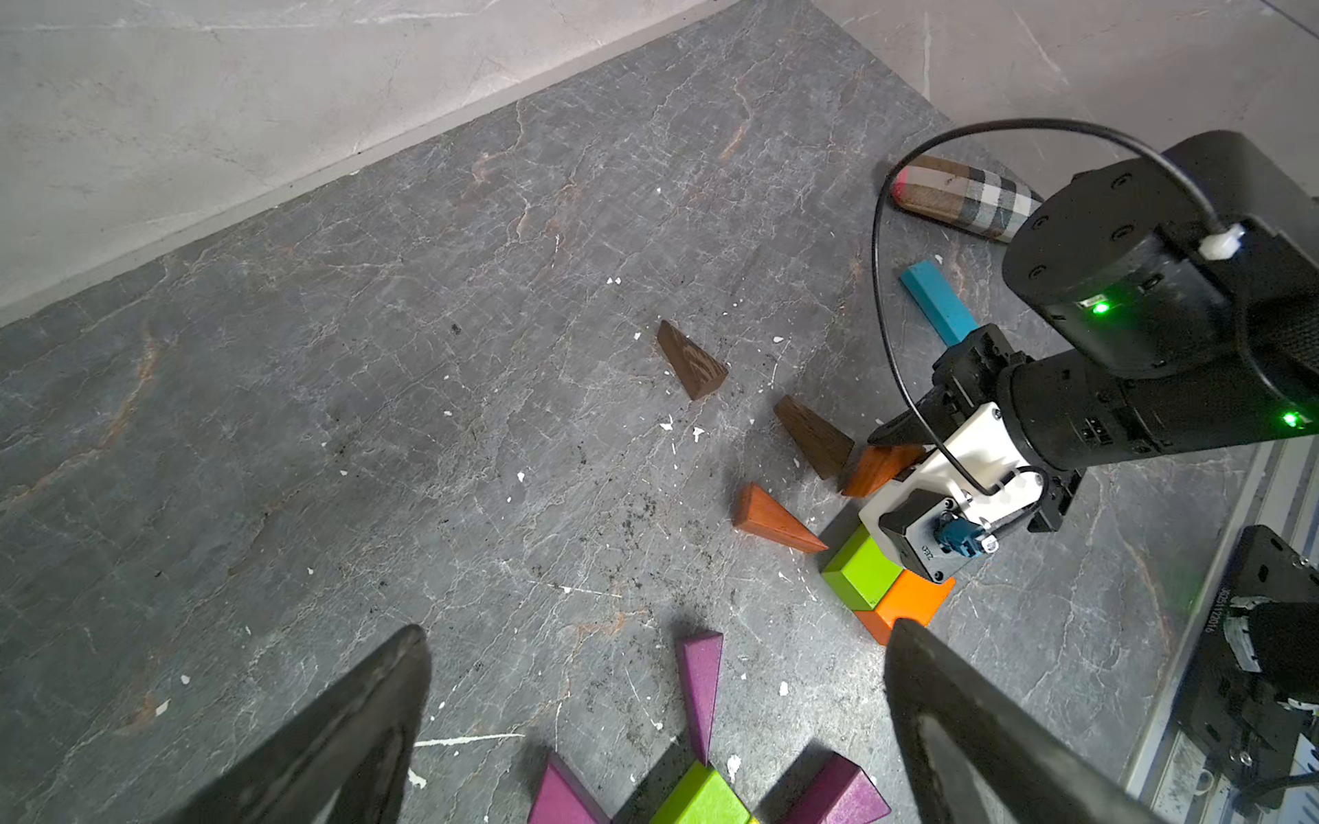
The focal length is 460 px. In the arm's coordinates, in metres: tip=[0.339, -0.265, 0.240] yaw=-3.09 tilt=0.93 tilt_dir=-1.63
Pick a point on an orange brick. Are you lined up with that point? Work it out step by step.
Orange brick: at (914, 599)
Where the gripper would land, going straight down: (607, 639)
Error right in the image: about 0.198 m
Error up in the image: about 0.021 m
Image right, in the arm's axes = (cos(yaw), sin(yaw)) = (cos(-3.09), sin(-3.09)) = (-0.999, -0.052)
Image up, in the arm's axes = (-sin(yaw), cos(yaw)) = (0.052, -0.999)
Move = error right * image right + error up * image up = 0.198 * (-0.999, -0.052) + 0.021 * (0.052, -0.999) = (-0.197, -0.031) m
Goal = tip + move = (0.339, -0.265) + (-0.197, -0.031) = (0.142, -0.296) m
Distance to move = sqrt((-0.197)^2 + (-0.031)^2) = 0.199 m
Lined up (within 0.02 m)? 0.199 >= 0.02, so no
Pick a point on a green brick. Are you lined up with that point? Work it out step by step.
Green brick: at (863, 573)
Where the gripper would land, going straight down: (607, 639)
Error right in the image: about 0.165 m
Error up in the image: about 0.035 m
Image right, in the arm's axes = (cos(yaw), sin(yaw)) = (cos(-3.09), sin(-3.09)) = (-0.999, -0.052)
Image up, in the arm's axes = (-sin(yaw), cos(yaw)) = (0.052, -0.999)
Move = error right * image right + error up * image up = 0.165 * (-0.999, -0.052) + 0.035 * (0.052, -0.999) = (-0.163, -0.044) m
Goal = tip + move = (0.339, -0.265) + (-0.163, -0.044) = (0.176, -0.309) m
Distance to move = sqrt((-0.163)^2 + (-0.044)^2) = 0.169 m
Lined up (within 0.02 m)? 0.169 >= 0.02, so no
